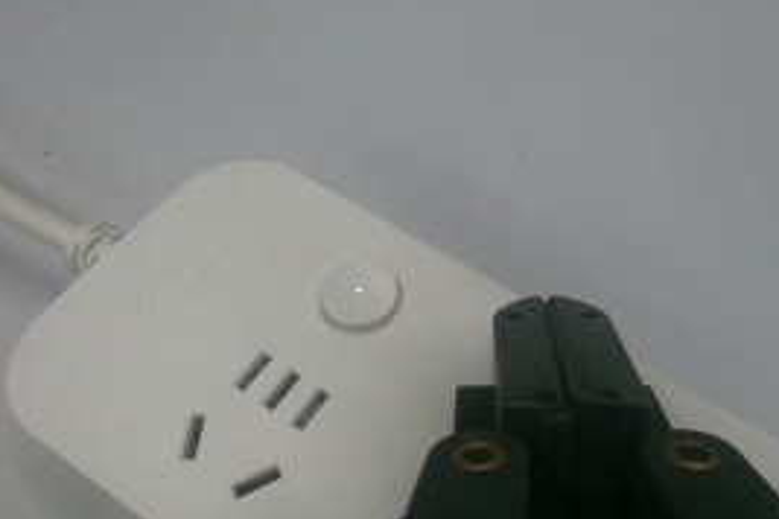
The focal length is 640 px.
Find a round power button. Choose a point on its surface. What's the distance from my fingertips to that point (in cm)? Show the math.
Where the fingertips would meet: pixel (524, 351), depth ≈ 11.2 cm
Round power button: pixel (357, 295), depth ≈ 11.5 cm
Ahead = object depth − fingertip depth = 11.5 − 11.2 = 0.3 cm
Right of the fingertips ≈ -3.0 cm
Down from the fingertips ≈ -1.0 cm
Total distance = √(ahead² + right² + down²) = √(0.3² + (-3.0)² + (-1.0)²) = 3.2 cm
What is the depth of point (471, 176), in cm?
17.2
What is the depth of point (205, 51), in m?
0.190
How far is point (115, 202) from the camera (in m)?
0.163
